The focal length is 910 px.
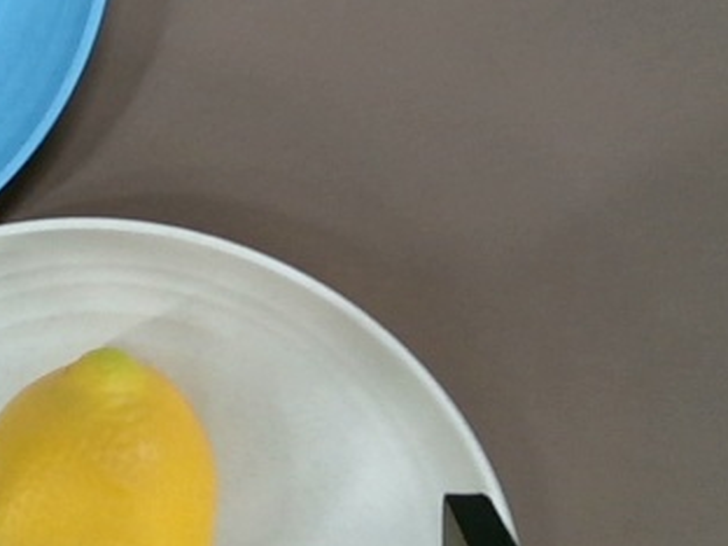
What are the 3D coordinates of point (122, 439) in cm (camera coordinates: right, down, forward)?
(-5.4, 3.7, 20.2)

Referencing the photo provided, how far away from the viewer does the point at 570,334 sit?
0.27 metres

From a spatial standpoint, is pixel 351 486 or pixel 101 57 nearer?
pixel 101 57

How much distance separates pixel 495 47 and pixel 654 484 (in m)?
0.13

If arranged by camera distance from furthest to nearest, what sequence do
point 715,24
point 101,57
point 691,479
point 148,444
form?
1. point 691,479
2. point 715,24
3. point 101,57
4. point 148,444

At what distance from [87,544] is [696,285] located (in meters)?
0.18

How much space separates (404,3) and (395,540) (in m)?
0.14

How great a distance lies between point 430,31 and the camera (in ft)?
0.79

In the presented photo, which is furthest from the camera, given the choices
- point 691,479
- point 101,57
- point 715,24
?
point 691,479

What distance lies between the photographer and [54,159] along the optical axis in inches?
9.17

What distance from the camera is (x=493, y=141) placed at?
0.815 feet

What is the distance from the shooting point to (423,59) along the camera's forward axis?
9.48 inches

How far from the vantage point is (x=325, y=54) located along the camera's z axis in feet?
0.78

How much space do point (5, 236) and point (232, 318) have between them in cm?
6.2

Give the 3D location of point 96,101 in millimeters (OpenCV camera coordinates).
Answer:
(-71, -46, 231)

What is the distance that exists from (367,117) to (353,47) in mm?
19

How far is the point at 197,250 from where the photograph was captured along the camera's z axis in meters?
0.22

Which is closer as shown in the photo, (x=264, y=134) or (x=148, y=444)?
(x=148, y=444)

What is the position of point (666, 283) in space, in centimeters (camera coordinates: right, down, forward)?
(8.2, 0.2, 26.4)

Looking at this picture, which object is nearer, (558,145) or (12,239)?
(12,239)

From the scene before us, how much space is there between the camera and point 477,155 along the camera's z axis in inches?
9.80

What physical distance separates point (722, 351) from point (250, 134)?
145mm

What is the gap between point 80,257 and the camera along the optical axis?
0.22 metres
